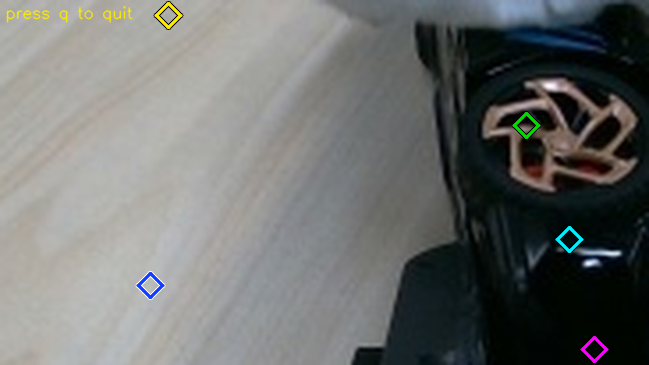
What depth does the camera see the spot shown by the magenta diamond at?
6.7 centimeters

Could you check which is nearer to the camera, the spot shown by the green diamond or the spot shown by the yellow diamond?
the spot shown by the green diamond

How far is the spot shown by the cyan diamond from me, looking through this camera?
6.4 centimeters

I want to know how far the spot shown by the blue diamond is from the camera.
15.4 centimeters

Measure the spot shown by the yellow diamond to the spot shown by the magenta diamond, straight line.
16.4 centimeters

